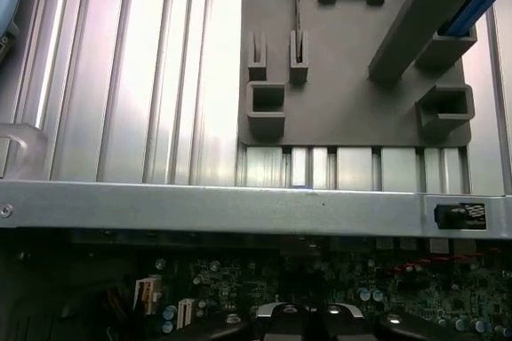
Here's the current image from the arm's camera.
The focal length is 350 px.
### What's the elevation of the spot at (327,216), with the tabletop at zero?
about 172 millimetres

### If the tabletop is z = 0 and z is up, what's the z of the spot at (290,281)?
about 20 millimetres

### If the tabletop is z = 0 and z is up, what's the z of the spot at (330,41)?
about 0 millimetres

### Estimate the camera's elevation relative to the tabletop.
about 301 millimetres

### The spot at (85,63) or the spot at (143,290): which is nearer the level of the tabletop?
the spot at (85,63)

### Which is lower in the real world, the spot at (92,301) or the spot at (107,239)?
the spot at (92,301)

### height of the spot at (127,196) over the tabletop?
about 173 millimetres

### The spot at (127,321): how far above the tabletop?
about 83 millimetres

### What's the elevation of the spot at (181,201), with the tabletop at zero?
about 173 millimetres

